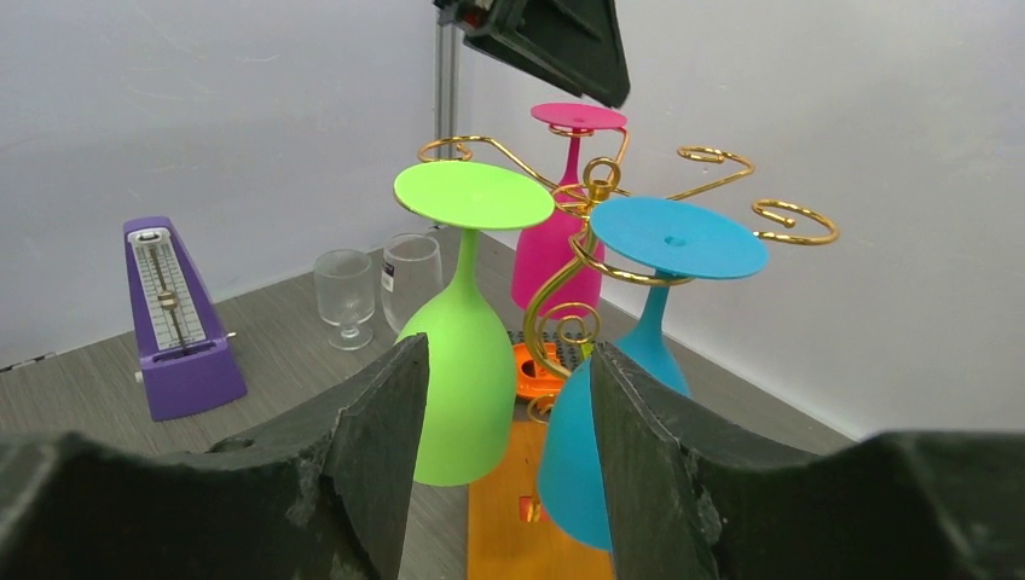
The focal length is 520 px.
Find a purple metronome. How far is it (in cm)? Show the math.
Position in the image: (190, 375)
Edges: (134, 220), (202, 411)
Size in pixels = √((202 − 134)² + (411 − 220)²) = 203 px
Physical size ≈ 21.0 cm
Depth = focal length × physical size ÷ size in pixels = 520 × 21.0 ÷ 203 = 53.8 cm
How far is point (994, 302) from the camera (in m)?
0.500
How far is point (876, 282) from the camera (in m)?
0.564
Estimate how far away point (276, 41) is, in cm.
70.2
